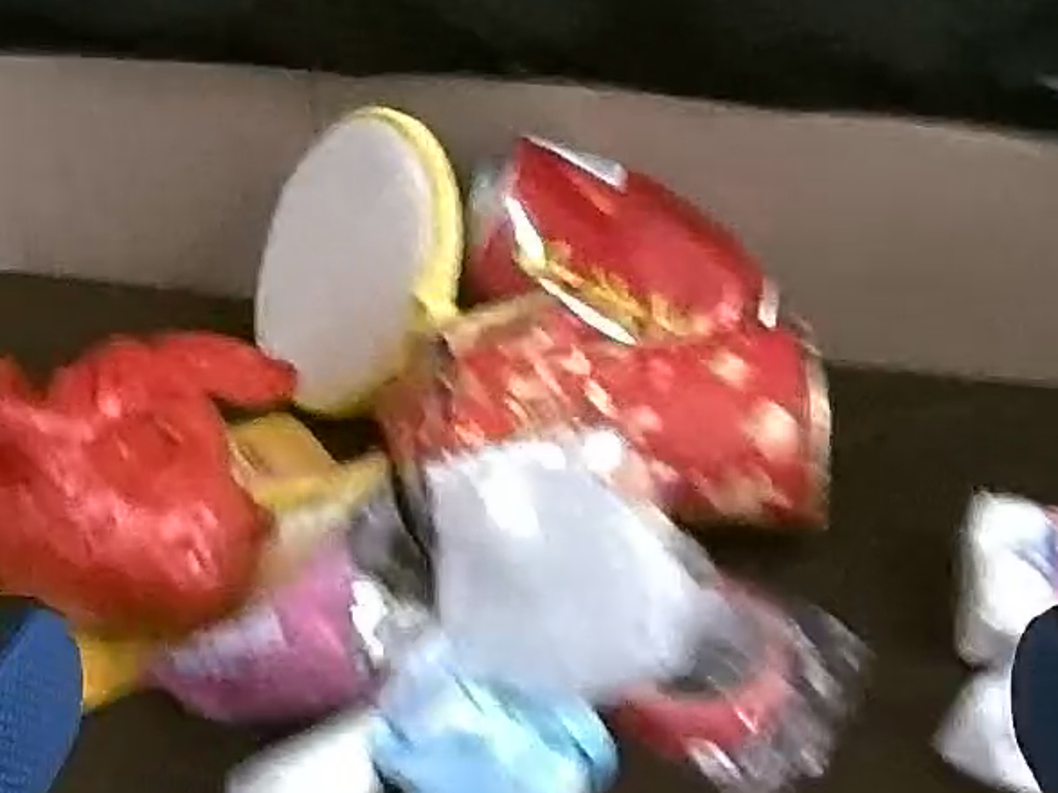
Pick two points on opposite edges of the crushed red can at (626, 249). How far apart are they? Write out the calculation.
True span ≈ 11.0 cm
Opposite edges: (469, 211), (772, 284)
Span in pixels = sqrt((772 - 469)^2 + (284 - 211)^2) = 312 px
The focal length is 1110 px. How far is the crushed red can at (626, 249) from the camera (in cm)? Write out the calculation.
Distance from the camera = focal length * true span / span in pixels = 1110 * 11.0 / 312 = 39.1 cm
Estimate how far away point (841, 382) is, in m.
0.42
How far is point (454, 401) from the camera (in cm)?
31.9
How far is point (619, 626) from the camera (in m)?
0.24
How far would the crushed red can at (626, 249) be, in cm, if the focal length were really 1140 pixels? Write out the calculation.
Distance from the camera = focal length * true span / span in pixels = 1140 * 11.0 / 312 = 40.2 cm
